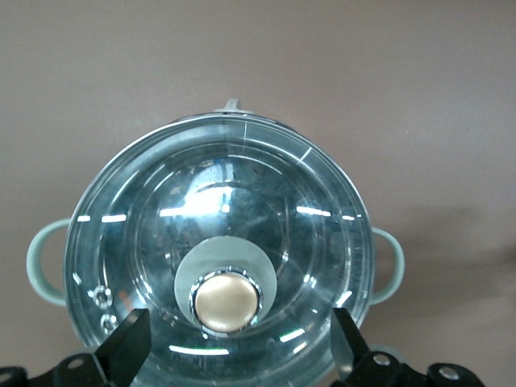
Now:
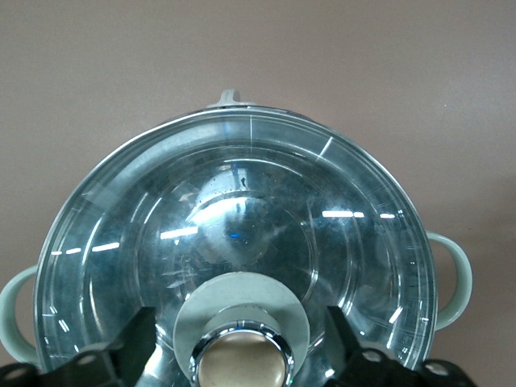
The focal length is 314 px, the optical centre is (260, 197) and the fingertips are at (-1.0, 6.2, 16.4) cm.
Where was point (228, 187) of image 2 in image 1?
[221, 177]
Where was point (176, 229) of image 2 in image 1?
[173, 207]
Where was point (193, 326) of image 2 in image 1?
[191, 272]
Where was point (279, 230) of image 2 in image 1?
[259, 217]
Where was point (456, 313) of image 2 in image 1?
[389, 291]
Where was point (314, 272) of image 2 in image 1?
[285, 254]
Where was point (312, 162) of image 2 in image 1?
[293, 164]
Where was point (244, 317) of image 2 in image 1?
[231, 265]
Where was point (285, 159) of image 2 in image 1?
[270, 159]
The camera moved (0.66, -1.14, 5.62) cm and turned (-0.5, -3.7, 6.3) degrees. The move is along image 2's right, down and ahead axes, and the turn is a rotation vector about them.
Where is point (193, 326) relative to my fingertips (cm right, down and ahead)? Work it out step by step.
Match in image 1: (191, 272)
Lens distortion: small
Without the rotation = (191, 272) rotated by (0.5, 3.7, -6.3) degrees = (220, 274)
Shift in y = 274 - 326 = -52 px
Pixels from centre = 274 - 197 = 77 px
Depth = (focal length · move down - pixels from centre · move ahead) / shift = (314 · (-1.14) - 77 · 5.62) / (-52) = (-357.96 - 432.74) / (-52) = -790.7 / (-52) = 15.2 cm
Right of the camera = (x - centre x) · depth / focal length = (193 - 260) · 15.2 / 314 = -3.2 cm
Down from the camera = (y - centre y) · depth / focal length = (326 - 197) · 15.2 / 314 = 6.2 cm
From the fingertips = (right, down, depth) - fingertips = (-3.2, 6.2, 15.2) - (-1.0, 6.2, 16.4) = (-2.2, 0.0, -1.2) cm
Between the fingers? maybe
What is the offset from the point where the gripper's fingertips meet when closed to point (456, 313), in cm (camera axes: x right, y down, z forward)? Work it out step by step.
Match in image 1: (389, 291)
Lens distortion: small
Without the rotation = (389, 291) rotated by (0.5, 3.7, -6.3) degrees = (423, 275)
Shift in y = 275 - 313 = -38 px
Pixels from centre = 275 - 197 = 78 px
Depth = (focal length · move down - pixels from centre · move ahead) / shift = (314 · (-1.14) - 78 · 5.62) / (-38) = (-357.96 - 438.36) / (-38) = -796.32 / (-38) = 21.0 cm
Right of the camera ≈ 13.3 cm
Down from the camera ≈ 7.8 cm
From the fingertips = (right, down, depth) - fingertips = (13.3, 7.8, 21.0) - (-1.0, 6.2, 16.4) = (14.3, 1.6, 4.6) cm
Between the fingers? no
